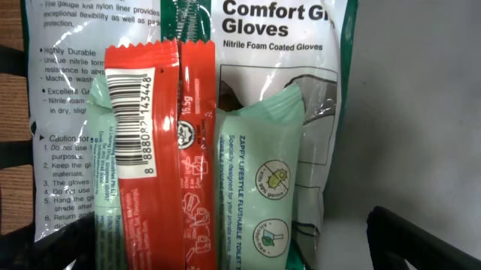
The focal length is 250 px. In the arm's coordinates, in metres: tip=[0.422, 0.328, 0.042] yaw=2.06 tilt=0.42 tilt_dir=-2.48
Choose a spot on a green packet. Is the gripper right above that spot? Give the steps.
Green packet: pixel (258, 130)
Spot straight below the gripper: (238, 221)
Offset right in the picture ~ 0.007 m
Offset up in the picture ~ 0.036 m
Picture right, in the arm's axes = (cos(yaw), sin(yaw)) = (cos(2.06), sin(2.06)) = (-0.470, 0.883)
Picture up, in the arm's axes = (-sin(yaw), cos(yaw)) = (-0.883, -0.470)
Move = offset right * picture right + offset up * picture up = 0.007 * (-0.470, 0.883) + 0.036 * (-0.883, -0.470) = (-0.035, -0.011) m
Target = tip + move = (0.422, 0.328) + (-0.035, -0.011) = (0.387, 0.317) m
Distance to move = sqrt((-0.035)**2 + (-0.011)**2) = 0.037 m
Lined up (within 0.02 m)? 0.037 >= 0.02, so no
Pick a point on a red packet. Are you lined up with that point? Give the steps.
Red packet: pixel (140, 66)
Spot straight below the gripper: (238, 221)
Offset right in the picture ~ -0.028 m
Offset up in the picture ~ 0.054 m
Picture right, in the arm's axes = (cos(yaw), sin(yaw)) = (cos(2.06), sin(2.06)) = (-0.470, 0.883)
Picture up, in the arm's axes = (-sin(yaw), cos(yaw)) = (-0.883, -0.470)
Move = offset right * picture right + offset up * picture up = -0.028 * (-0.470, 0.883) + 0.054 * (-0.883, -0.470) = (-0.035, -0.050) m
Target = tip + move = (0.422, 0.328) + (-0.035, -0.050) = (0.387, 0.278) m
Distance to move = sqrt((-0.035)**2 + (-0.050)**2) = 0.061 m
Lined up (within 0.02 m)? 0.061 >= 0.02, so no
